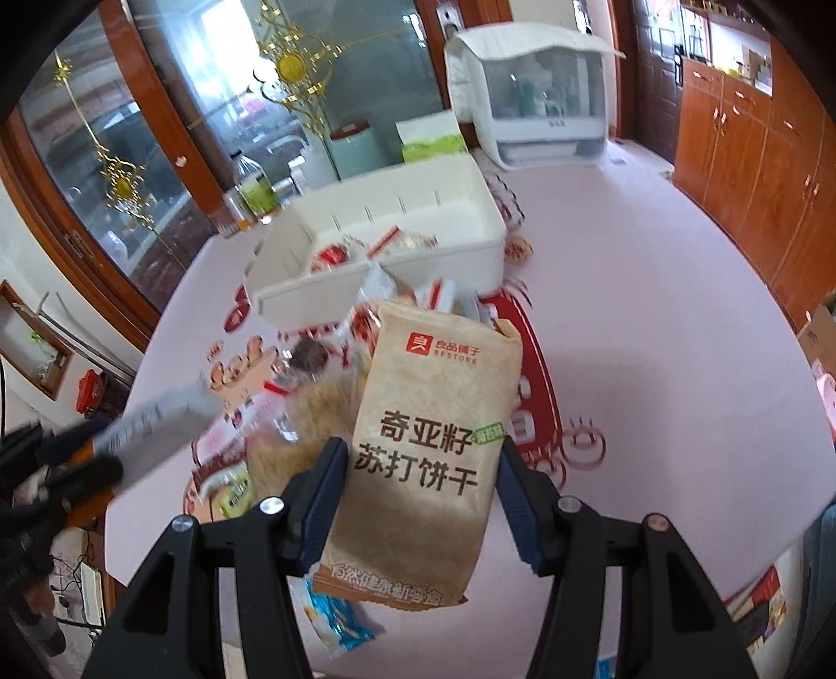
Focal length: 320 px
> How wide must the gripper open to fit around the tan cracker packet at (407, 531)?
Options: 0.110m | 0.233m | 0.052m
0.052m
> So how far away from us is the white appliance at (549, 100) in this picture?
Options: 0.388m | 1.805m | 0.180m | 0.837m
0.388m
